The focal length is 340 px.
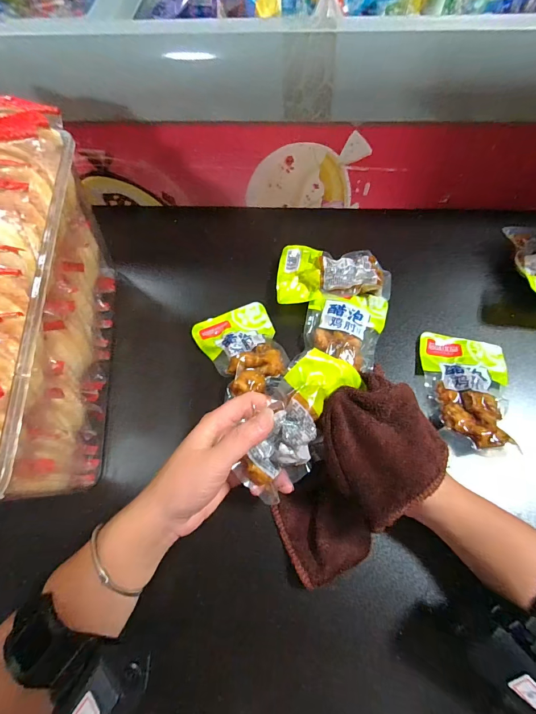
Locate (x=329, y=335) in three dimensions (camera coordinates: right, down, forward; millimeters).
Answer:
(61, -21, 336)

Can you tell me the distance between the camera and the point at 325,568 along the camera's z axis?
10.13 inches

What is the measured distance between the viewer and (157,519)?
22.6 cm

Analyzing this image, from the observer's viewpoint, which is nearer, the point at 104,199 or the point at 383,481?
the point at 383,481

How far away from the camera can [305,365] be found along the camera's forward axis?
0.815 ft

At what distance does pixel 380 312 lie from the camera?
36.6 cm

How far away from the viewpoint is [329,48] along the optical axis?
284 mm

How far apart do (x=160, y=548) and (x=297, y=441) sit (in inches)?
4.85

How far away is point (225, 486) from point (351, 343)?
0.177 meters

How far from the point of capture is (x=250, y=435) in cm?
23.5

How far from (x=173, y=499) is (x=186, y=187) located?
14.69 inches

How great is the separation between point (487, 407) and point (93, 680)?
34.3 cm

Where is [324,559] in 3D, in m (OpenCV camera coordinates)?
(0.044, 0.155, 0.260)

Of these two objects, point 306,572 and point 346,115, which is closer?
point 306,572

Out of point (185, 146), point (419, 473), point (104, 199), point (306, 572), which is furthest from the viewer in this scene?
point (104, 199)

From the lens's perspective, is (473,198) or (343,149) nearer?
(343,149)

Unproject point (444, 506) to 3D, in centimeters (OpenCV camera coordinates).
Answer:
(12.3, 10.5, 23.6)

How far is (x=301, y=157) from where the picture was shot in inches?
14.97

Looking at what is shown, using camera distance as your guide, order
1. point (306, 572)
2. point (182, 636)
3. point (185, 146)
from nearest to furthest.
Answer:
point (306, 572) → point (182, 636) → point (185, 146)

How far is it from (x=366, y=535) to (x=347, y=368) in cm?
13.1

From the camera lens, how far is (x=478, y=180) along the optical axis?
401 mm

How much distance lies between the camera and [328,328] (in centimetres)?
34.0
